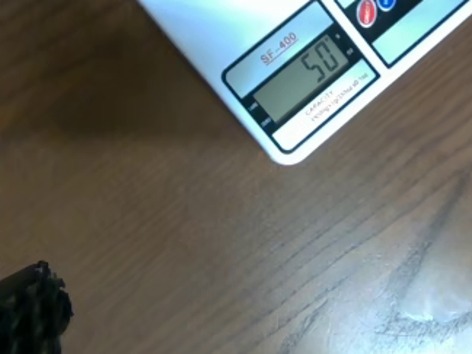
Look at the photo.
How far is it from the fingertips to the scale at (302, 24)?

18.1 cm

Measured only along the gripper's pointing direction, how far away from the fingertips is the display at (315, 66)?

17.1 cm

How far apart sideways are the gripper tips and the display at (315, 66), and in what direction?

Right 1.6 cm

